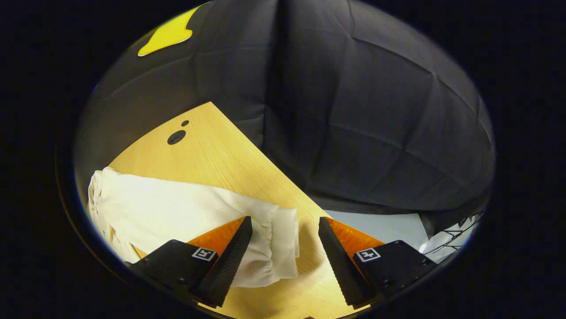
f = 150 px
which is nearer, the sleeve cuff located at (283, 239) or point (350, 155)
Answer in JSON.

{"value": "sleeve cuff located at (283, 239)"}

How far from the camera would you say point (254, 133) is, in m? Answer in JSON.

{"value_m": 0.599}

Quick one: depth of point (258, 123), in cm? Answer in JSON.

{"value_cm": 57.5}

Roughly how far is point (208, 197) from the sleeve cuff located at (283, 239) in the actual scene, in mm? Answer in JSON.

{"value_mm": 109}

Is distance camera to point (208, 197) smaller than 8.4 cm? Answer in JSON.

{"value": false}

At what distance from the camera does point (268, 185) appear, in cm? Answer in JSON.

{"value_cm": 17.6}

